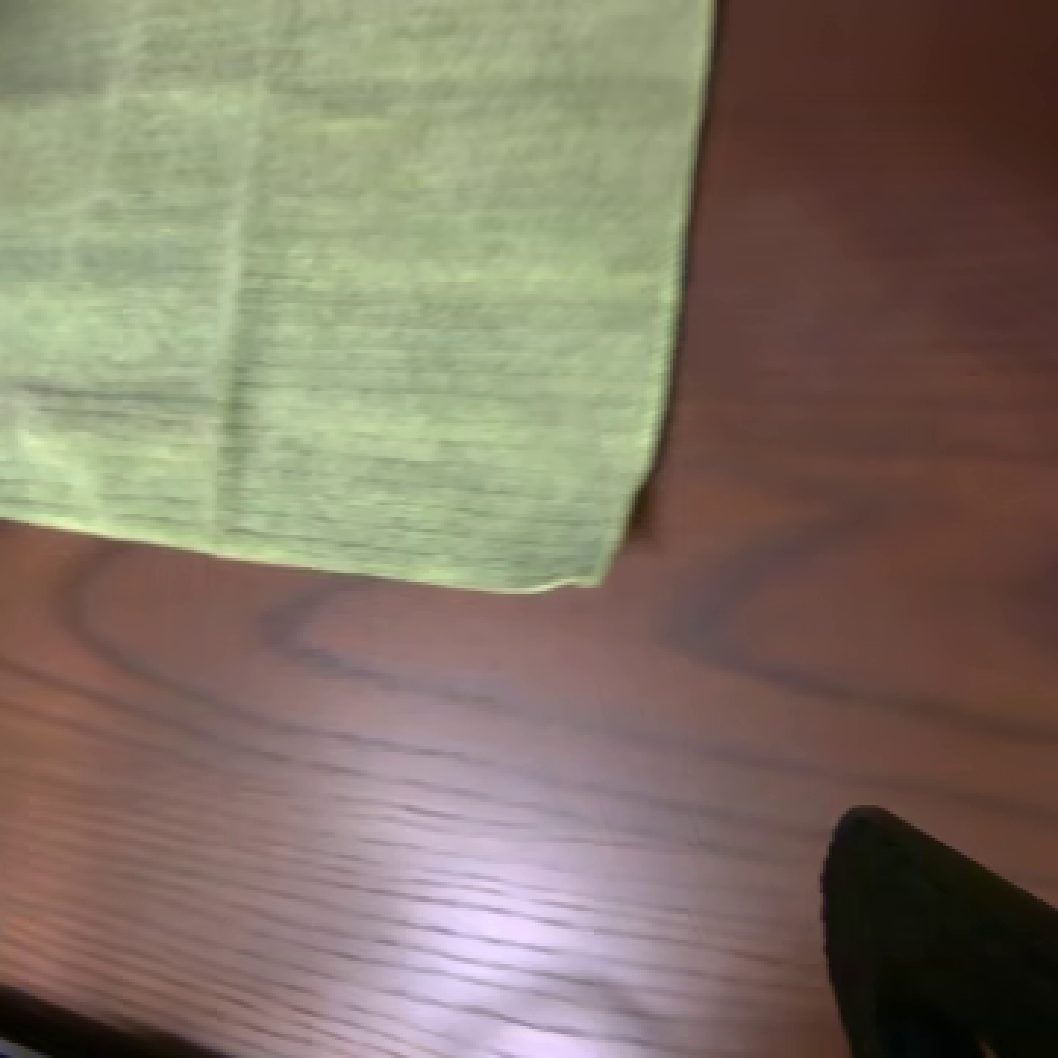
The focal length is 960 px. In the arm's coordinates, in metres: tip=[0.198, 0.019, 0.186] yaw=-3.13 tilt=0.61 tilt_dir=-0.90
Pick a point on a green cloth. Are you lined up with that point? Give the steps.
Green cloth: pixel (310, 265)
Going straight down, the gripper lands at: (671, 670)
Error right in the image ≈ -0.119 m
Error up in the image ≈ 0.133 m
Image right, in the arm's axes = (cos(yaw), sin(yaw)) = (cos(-3.13), sin(-3.13)) = (-1.000, -0.012)
Image up, in the arm's axes = (-sin(yaw), cos(yaw)) = (0.012, -1.000)
Move = error right * image right + error up * image up = -0.119 * (-1.000, -0.012) + 0.133 * (0.012, -1.000) = (0.121, -0.132) m
Target = tip + move = (0.198, 0.019) + (0.121, -0.132) = (0.319, -0.113) m
Distance to move = sqrt(0.121^2 + (-0.132)^2) = 0.179 m
Lined up (within 0.02 m)? 0.179 >= 0.02, so no
